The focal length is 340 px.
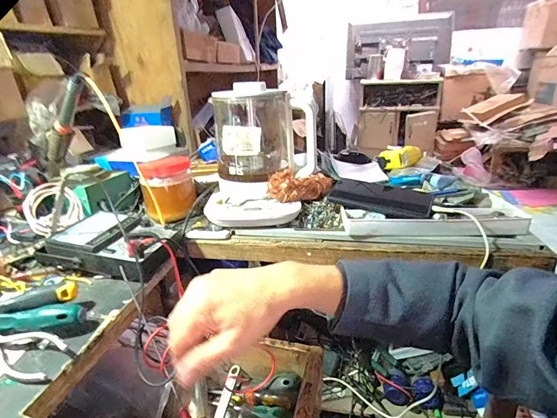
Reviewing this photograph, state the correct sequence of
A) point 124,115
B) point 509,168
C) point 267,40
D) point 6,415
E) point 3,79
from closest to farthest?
1. point 6,415
2. point 3,79
3. point 124,115
4. point 267,40
5. point 509,168

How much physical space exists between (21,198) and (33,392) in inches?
15.94

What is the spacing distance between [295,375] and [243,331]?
201mm

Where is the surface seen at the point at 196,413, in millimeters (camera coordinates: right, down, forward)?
(-109, 271, 448)

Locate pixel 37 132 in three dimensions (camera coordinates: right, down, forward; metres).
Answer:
(-0.493, -0.156, 0.691)

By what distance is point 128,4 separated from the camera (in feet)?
3.172

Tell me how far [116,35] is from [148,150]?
48.0 centimetres

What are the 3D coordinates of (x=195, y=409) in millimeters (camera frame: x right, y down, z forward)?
(-111, 268, 452)

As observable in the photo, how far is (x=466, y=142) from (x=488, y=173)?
39.3 cm

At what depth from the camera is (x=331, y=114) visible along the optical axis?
2.718m

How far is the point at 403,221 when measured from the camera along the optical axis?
50.3cm

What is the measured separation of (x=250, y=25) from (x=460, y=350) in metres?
1.781

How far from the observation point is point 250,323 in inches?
12.63

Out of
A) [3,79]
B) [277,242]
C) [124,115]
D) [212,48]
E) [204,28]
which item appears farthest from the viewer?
[212,48]

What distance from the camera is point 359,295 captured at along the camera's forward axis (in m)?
0.356

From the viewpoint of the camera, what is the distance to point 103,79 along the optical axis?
0.962 meters

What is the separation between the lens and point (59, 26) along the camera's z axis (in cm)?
81.1

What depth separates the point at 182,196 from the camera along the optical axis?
0.640 meters

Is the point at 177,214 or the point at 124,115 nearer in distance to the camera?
the point at 177,214

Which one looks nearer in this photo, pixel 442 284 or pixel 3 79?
pixel 442 284

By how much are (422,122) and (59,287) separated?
2.703 metres

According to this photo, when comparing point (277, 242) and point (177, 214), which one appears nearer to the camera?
point (277, 242)

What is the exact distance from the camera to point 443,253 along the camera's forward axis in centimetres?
48.7
